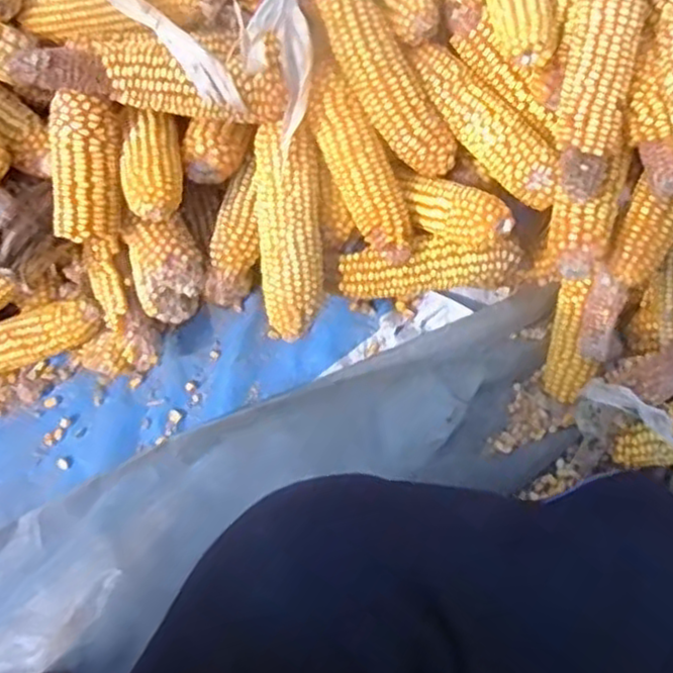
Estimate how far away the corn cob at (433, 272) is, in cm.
62.0
